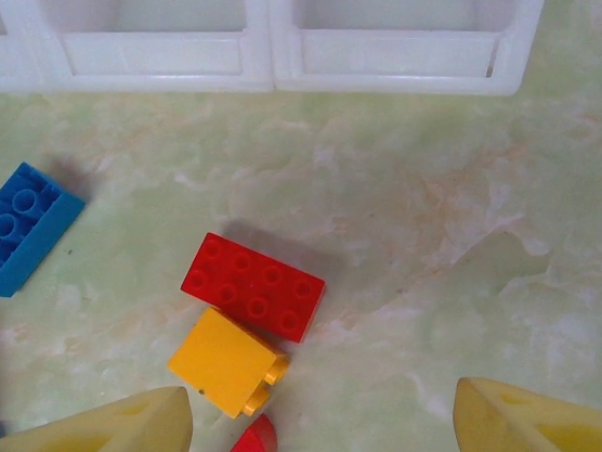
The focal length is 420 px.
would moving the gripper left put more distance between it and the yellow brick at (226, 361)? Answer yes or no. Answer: no
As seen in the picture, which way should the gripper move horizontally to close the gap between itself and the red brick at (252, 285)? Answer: left
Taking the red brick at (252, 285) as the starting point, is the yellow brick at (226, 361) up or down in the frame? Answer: down
